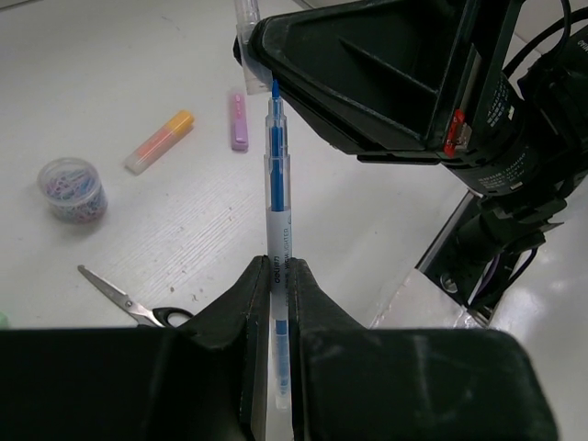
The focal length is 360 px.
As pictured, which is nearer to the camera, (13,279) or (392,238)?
(13,279)

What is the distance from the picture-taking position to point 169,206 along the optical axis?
17.92 inches

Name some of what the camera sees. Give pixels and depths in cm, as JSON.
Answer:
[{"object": "blue pen", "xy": [276, 175], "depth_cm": 12.9}, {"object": "purple highlighter", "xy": [239, 121], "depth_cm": 53.0}, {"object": "orange highlighter", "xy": [161, 141], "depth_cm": 47.8}]

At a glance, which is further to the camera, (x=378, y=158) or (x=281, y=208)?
(x=378, y=158)

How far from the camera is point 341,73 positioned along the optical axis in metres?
0.137

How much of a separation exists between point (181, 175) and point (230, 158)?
7.4cm

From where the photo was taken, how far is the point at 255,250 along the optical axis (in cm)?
45.9

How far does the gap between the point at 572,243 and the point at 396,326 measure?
0.398 metres

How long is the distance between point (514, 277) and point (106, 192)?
57.8 cm

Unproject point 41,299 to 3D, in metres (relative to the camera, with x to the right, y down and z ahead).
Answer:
(-0.266, 0.076, 0.371)

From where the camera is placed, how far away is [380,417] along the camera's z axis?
0.097 feet

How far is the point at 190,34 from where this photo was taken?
607 millimetres

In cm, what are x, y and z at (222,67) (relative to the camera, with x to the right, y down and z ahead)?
(-12.2, -26.1, 59.0)

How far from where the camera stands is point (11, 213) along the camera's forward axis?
40.1 centimetres

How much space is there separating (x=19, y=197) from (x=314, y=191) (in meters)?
0.365

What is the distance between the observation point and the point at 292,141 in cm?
55.8

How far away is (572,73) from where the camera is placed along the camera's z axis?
7.32 inches

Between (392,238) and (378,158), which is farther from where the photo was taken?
(392,238)
